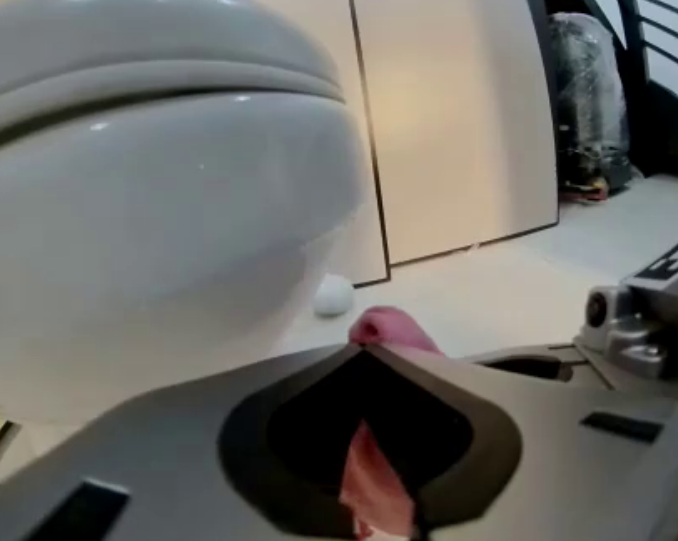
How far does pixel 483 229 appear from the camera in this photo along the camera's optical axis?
65.7 centimetres

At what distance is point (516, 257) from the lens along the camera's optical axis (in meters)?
0.568

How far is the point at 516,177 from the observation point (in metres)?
0.615

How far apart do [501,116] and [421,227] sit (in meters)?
0.409

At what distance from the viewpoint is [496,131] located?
562 mm

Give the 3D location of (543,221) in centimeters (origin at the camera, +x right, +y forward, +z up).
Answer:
(67.2, 67.5, 14.0)

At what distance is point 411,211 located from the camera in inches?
24.20

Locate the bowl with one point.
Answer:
(104,237)

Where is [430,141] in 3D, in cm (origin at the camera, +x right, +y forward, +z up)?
(23.1, 55.7, 32.3)

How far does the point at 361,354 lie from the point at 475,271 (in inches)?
21.91

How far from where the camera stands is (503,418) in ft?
0.185

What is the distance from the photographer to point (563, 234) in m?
0.613

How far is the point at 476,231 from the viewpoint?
65.6cm

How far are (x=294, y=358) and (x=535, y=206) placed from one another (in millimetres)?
874

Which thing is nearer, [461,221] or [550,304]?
[550,304]

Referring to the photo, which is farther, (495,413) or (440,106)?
(440,106)

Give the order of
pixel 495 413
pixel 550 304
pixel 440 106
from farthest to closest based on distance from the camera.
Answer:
pixel 440 106 → pixel 550 304 → pixel 495 413

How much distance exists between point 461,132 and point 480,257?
1.111 ft
